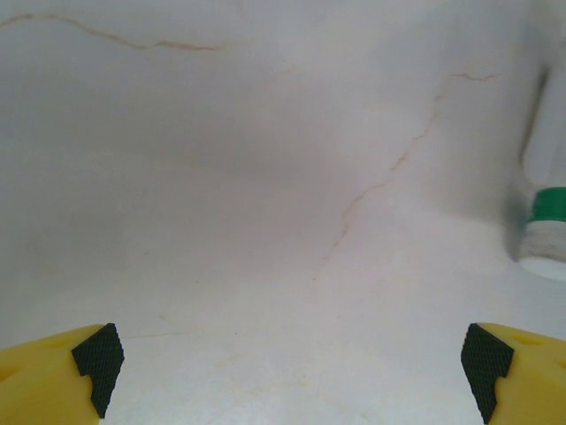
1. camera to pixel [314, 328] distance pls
~17.0 cm
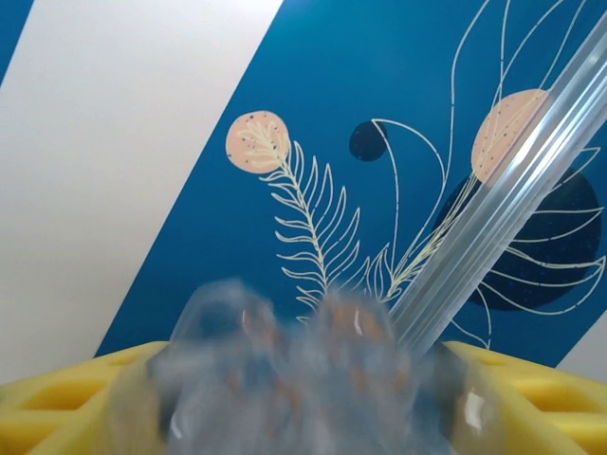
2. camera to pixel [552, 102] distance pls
~35.1 cm
